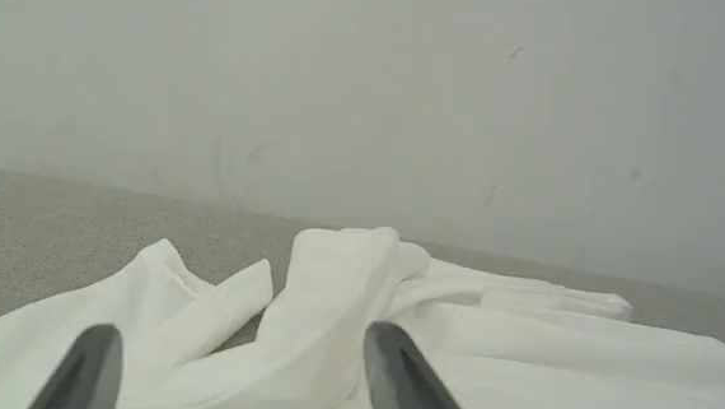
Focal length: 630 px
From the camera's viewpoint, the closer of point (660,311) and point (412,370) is point (412,370).
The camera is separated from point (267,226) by 0.44 m.
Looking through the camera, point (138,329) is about 0.29 m away.
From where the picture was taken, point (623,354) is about 0.32 m away.
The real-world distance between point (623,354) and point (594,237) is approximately 0.38 m.
